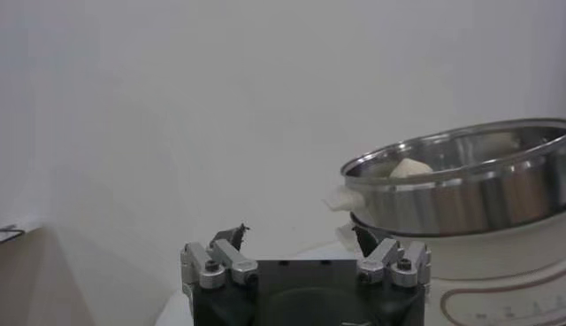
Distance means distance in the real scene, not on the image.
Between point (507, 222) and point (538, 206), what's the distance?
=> Roughly 0.032 m.
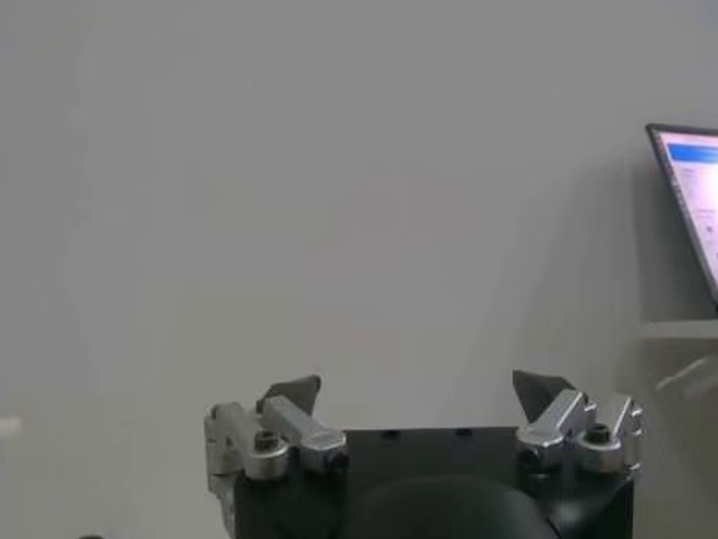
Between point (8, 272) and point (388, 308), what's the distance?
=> Roughly 0.373 m.
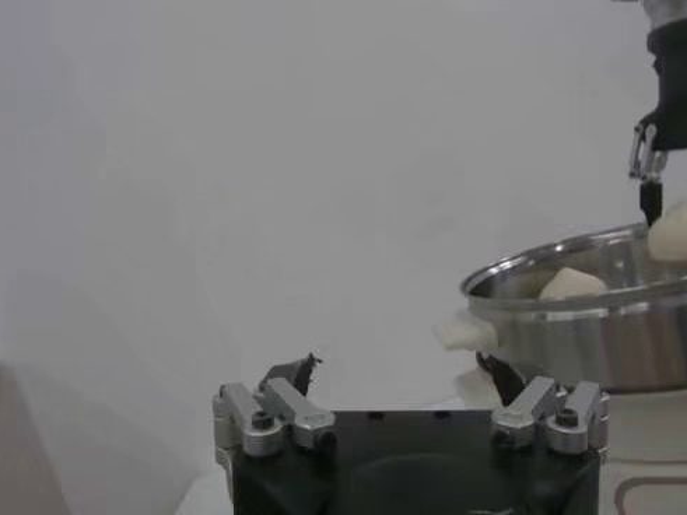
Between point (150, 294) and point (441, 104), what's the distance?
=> Roughly 0.505 m.
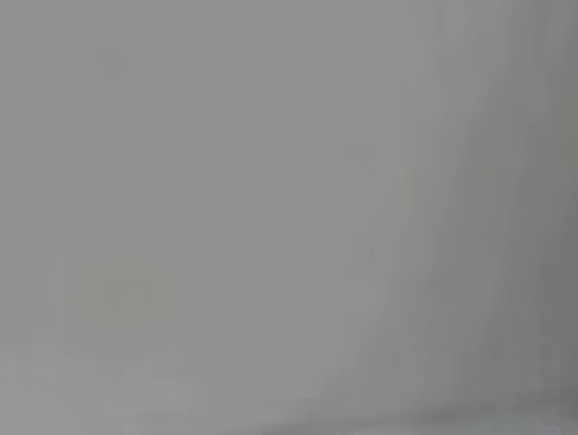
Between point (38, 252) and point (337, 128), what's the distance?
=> Roughly 0.237 m.
